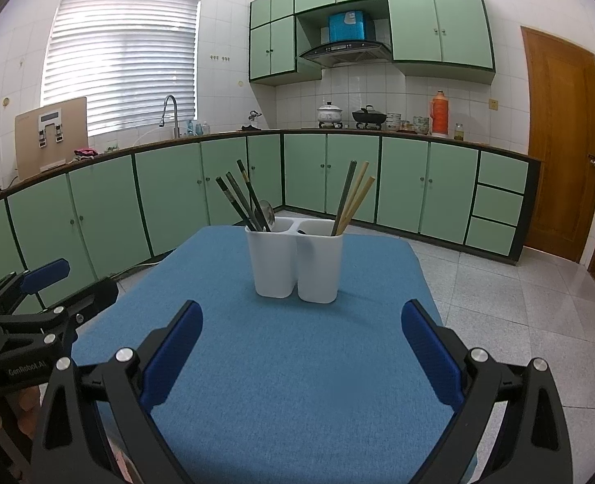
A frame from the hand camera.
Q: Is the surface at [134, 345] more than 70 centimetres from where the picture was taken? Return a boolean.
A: False
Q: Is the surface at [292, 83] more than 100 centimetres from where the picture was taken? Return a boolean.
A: True
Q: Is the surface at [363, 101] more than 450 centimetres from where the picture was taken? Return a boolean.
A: False
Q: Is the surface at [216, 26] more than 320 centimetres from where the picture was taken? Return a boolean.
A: False
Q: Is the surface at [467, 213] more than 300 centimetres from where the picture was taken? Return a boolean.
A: False
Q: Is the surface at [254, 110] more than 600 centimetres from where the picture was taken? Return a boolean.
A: False
